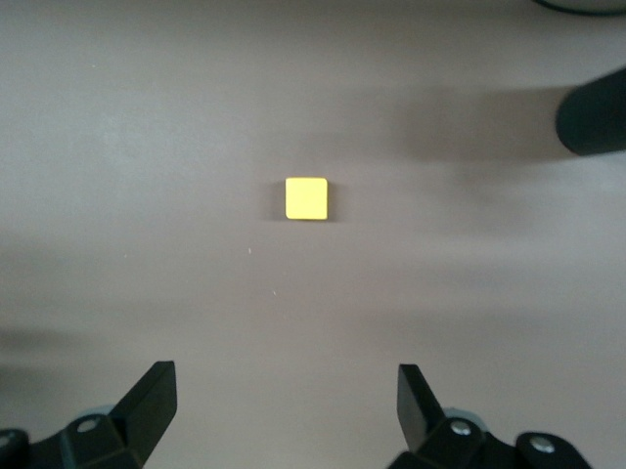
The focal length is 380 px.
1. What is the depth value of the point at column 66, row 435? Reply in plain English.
The point at column 66, row 435 appears at a camera distance of 102 millimetres.
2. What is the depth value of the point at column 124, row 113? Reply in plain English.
The point at column 124, row 113 appears at a camera distance of 499 millimetres.
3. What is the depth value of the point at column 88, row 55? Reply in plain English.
The point at column 88, row 55 appears at a camera distance of 491 millimetres.
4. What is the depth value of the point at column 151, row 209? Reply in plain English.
The point at column 151, row 209 appears at a camera distance of 514 millimetres.
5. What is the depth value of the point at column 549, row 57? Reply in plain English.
The point at column 549, row 57 appears at a camera distance of 490 millimetres.
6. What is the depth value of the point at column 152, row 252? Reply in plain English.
The point at column 152, row 252 appears at a camera distance of 521 millimetres.
